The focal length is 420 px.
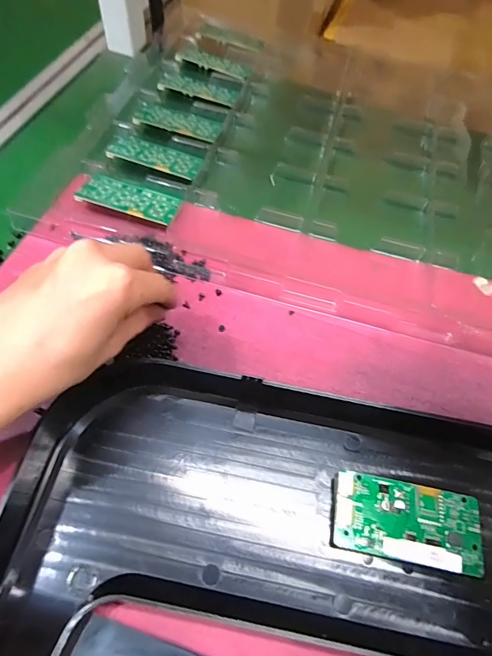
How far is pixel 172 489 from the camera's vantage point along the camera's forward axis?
0.937ft

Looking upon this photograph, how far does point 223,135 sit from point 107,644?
0.551 metres

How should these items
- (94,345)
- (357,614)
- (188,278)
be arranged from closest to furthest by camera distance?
(94,345)
(357,614)
(188,278)

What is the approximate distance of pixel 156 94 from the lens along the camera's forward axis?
0.492 metres

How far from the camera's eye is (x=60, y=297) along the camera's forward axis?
0.212m

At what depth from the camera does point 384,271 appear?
1.259 feet

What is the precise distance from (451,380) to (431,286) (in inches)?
3.45

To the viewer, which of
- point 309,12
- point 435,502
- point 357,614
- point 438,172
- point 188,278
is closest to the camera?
point 357,614

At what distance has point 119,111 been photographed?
0.468m

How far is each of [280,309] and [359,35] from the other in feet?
2.585

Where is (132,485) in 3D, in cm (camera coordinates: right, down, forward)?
(-7.7, 10.6, 28.5)

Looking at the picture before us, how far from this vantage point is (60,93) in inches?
20.22

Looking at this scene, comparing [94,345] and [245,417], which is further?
[245,417]

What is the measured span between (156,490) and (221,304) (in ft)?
0.511

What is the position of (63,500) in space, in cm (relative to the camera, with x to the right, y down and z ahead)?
(-12.0, 11.3, 27.6)

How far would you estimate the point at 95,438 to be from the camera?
295 mm

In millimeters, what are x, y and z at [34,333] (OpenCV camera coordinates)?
(-103, 3, 206)

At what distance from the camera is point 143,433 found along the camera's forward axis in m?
0.300

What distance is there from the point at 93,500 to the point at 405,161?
459 mm

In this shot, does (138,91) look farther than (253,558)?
Yes

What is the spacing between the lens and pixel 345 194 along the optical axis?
445 mm

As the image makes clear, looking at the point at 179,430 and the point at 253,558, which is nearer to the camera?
the point at 253,558

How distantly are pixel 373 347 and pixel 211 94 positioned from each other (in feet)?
1.188
